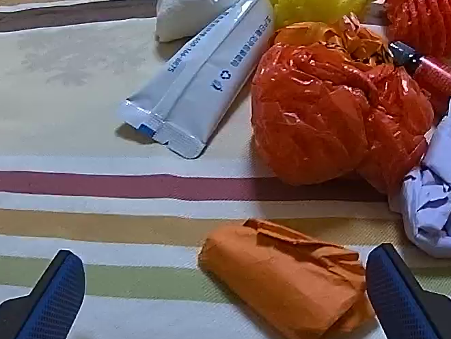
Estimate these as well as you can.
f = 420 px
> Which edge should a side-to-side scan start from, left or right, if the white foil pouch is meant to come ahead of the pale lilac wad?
Left.
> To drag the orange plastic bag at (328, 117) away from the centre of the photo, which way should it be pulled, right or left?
Right.
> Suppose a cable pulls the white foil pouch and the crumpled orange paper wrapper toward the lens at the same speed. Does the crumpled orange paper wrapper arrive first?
Yes.
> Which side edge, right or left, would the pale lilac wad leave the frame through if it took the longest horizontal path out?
Left.
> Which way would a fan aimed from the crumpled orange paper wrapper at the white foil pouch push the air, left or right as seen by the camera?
Left.
